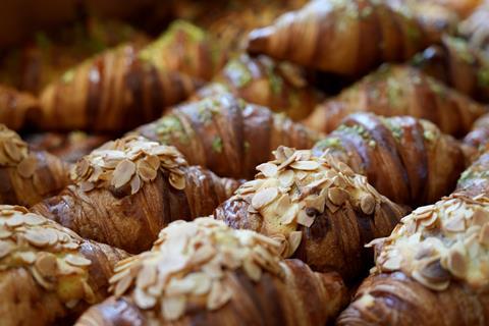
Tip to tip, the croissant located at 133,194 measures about fourteen centimetres.
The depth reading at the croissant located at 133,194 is sixty-two centimetres.
